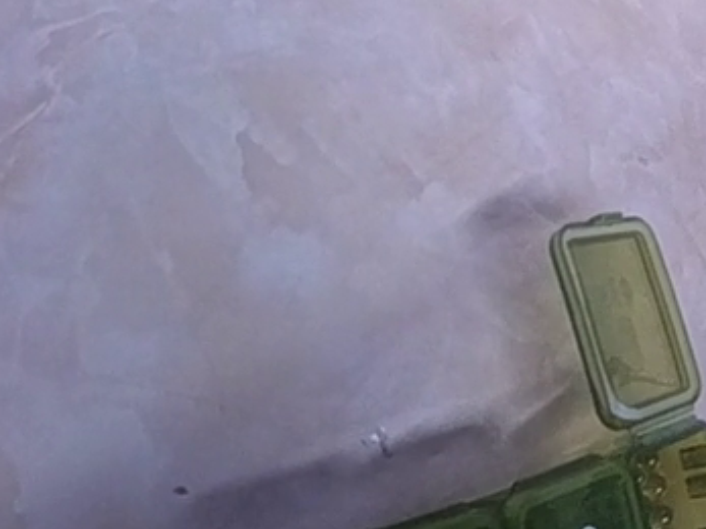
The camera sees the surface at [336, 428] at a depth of 12.4 centimeters.
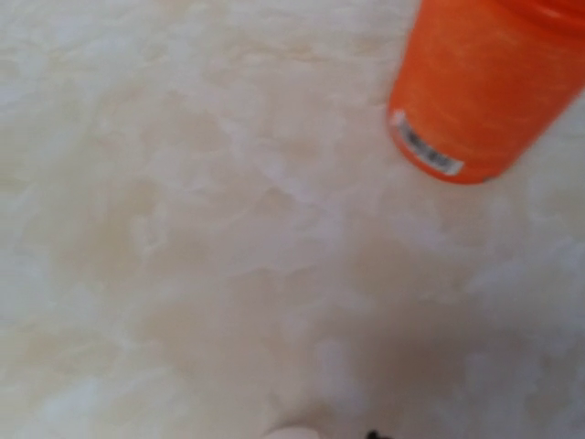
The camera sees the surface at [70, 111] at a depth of 17.2 centimeters.
